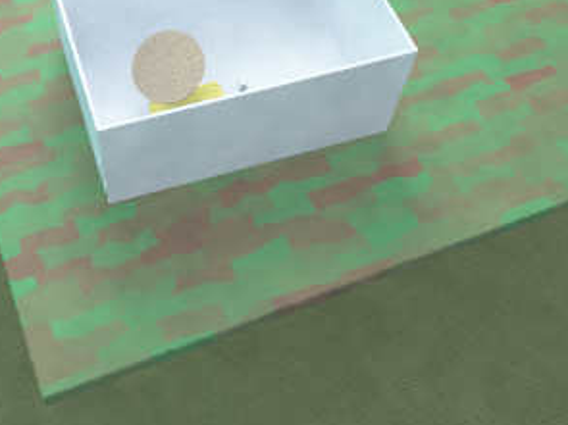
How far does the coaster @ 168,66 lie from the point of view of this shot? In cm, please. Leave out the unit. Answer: 101.9
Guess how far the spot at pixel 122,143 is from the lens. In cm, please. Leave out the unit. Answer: 87.3
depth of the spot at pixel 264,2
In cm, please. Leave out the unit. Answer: 118.1
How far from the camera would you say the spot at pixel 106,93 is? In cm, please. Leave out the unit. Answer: 106.4
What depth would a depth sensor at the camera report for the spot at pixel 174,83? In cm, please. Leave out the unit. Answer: 101.6
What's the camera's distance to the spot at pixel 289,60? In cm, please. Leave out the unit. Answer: 113.0
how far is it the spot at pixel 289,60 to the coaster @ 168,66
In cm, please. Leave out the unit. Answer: 20.1
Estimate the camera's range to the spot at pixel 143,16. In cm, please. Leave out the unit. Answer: 112.4
